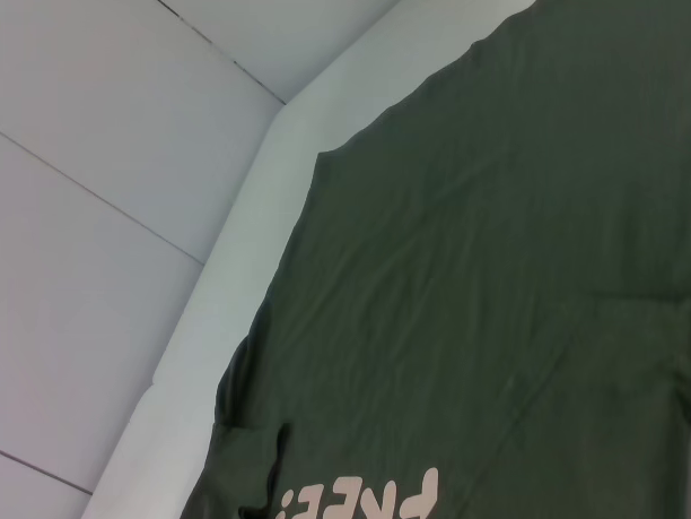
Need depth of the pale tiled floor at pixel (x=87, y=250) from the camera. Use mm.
I'd estimate 1027 millimeters.
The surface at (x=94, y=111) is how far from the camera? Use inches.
Approximately 43.2 inches.
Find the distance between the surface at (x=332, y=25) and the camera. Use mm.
1131 millimeters, roughly.
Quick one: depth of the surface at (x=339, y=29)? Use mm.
Close to 1134 millimeters.
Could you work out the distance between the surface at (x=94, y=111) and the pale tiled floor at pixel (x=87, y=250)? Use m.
They're about 0.232 meters apart.
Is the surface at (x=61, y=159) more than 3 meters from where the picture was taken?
No.
